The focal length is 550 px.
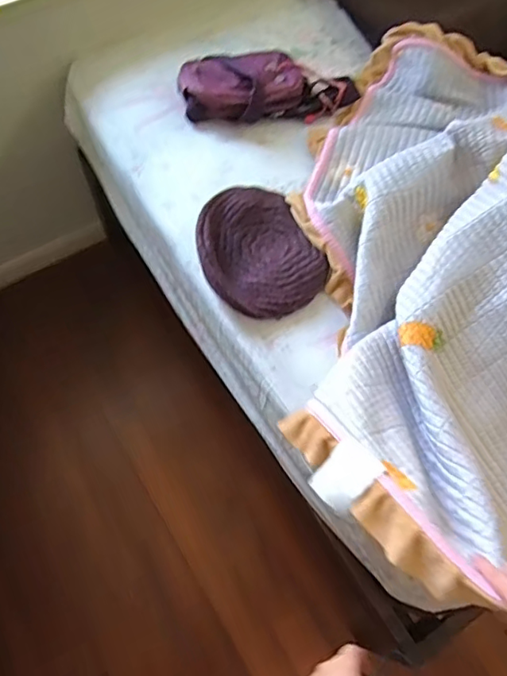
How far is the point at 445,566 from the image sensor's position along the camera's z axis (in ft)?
1.805

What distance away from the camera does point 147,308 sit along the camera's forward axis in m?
1.561

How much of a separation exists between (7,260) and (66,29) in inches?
25.29

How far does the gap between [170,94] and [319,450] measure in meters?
0.750

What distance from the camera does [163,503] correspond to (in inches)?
53.05

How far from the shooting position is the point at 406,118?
103.5 cm

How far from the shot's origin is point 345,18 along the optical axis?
1.195m

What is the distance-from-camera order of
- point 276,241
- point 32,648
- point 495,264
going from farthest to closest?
point 32,648 > point 276,241 > point 495,264

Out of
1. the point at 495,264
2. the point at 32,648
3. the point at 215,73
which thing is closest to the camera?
the point at 495,264

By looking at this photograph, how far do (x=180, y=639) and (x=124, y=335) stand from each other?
778 millimetres

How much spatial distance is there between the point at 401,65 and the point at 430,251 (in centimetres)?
45.0

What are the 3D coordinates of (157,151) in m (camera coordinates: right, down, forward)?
(-0.177, -0.346, 1.017)

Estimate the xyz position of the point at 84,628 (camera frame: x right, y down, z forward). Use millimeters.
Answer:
(-369, 636, 1192)

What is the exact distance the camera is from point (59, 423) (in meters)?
1.414

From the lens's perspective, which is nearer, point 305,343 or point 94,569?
point 305,343

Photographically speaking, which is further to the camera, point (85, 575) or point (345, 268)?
point (85, 575)

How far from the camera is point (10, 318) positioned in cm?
157.9

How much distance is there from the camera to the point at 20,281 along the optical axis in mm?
1654

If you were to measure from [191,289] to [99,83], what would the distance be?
0.511 meters

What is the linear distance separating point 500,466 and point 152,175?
75.7 centimetres

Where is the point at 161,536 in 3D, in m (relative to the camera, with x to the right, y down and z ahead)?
(-0.220, 0.477, 1.309)

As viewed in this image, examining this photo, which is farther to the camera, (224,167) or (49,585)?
(49,585)

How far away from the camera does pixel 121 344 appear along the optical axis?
1.526 meters
